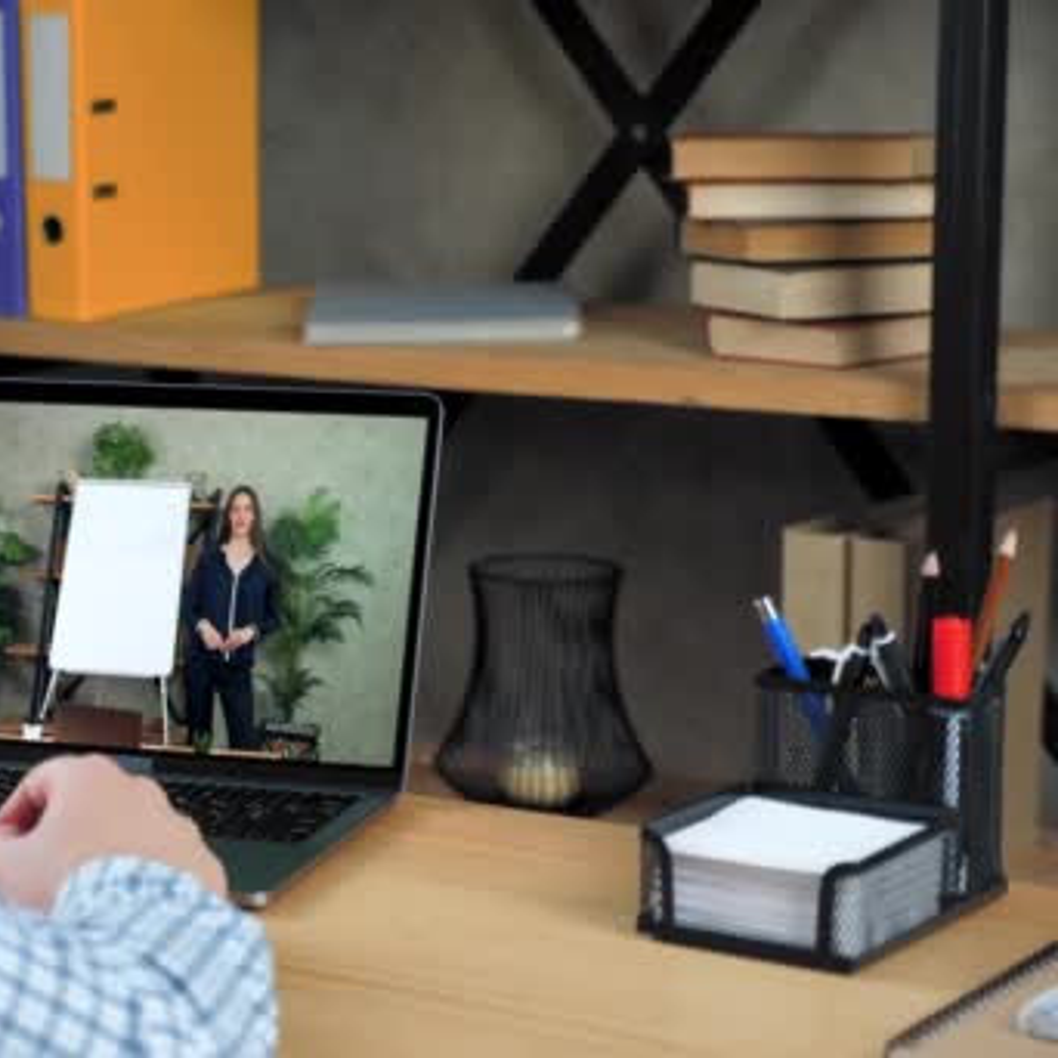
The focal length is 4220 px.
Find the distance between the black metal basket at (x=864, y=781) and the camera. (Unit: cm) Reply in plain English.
Seen from the camera, the black metal basket at (x=864, y=781) lies at a depth of 209 centimeters.
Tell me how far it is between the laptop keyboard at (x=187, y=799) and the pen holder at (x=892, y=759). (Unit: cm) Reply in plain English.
The Euclidean distance from the laptop keyboard at (x=187, y=799) to the pen holder at (x=892, y=759) measures 37 centimeters.
